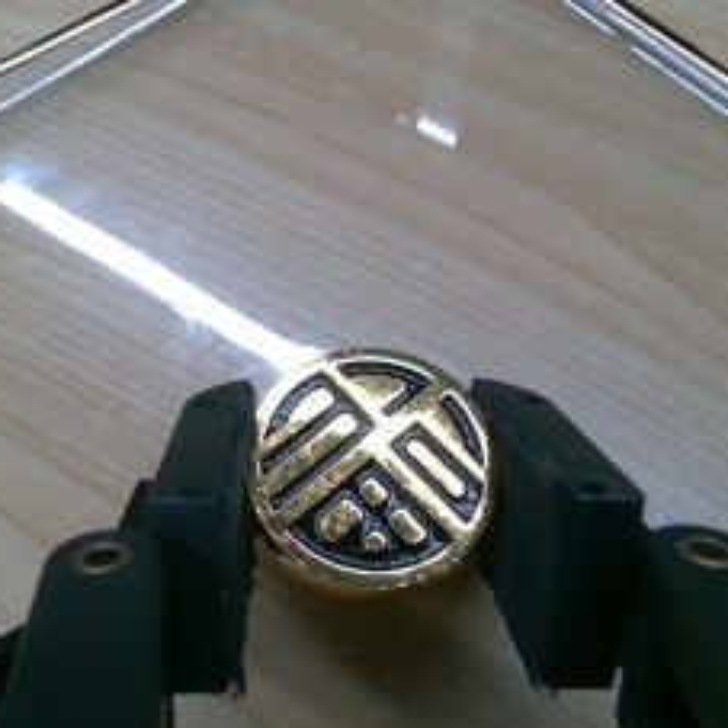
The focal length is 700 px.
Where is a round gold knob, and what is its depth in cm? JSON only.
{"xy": [370, 460], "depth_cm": 8.6}
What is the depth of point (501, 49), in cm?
16.2
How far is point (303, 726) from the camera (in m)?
0.10
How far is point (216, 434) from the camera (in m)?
0.08
